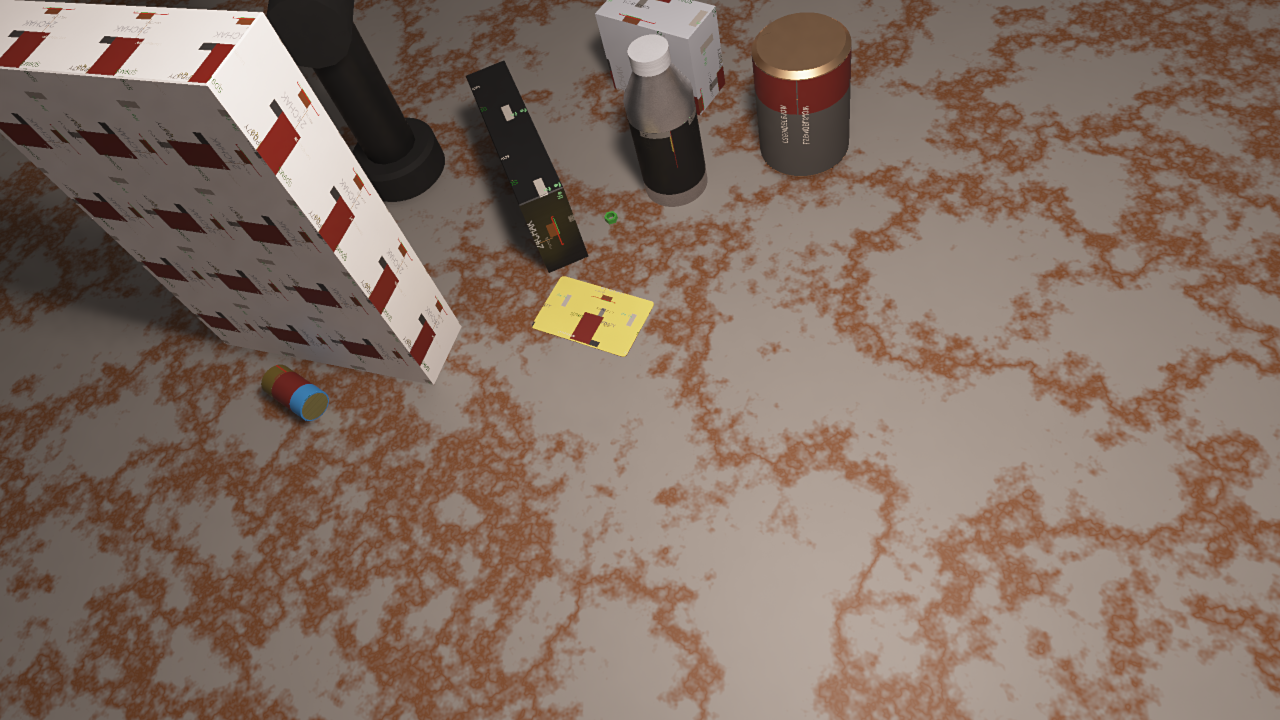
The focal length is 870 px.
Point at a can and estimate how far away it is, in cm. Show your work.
Position in the image: (803, 93)
Edge pixels: (802, 12), (802, 176)
Span in pixels = 176 − 12 = 164 px
Physical span ≈ 12.5 cm
Distance from the camera = focal length × physical span ÷ span in pixels = 870 × 12.5 ÷ 164 = 66.3 cm
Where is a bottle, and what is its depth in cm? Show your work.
Position in the image: (664, 124)
Edge pixels: (630, 128), (696, 112)
Span in pixels = √((696 − 630)² + (128 − 112)²) = 68 px
Physical span ≈ 5.2 cm
Distance from the camera = focal length × physical span ÷ span in pixels = 870 × 5.2 ÷ 68 = 66.5 cm
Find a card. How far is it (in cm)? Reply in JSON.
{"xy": [593, 316], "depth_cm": 69.0}
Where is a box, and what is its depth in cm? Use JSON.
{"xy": [220, 179], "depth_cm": 51.0}
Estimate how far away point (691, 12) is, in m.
0.73
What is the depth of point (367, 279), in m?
0.58
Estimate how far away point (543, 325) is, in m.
0.69
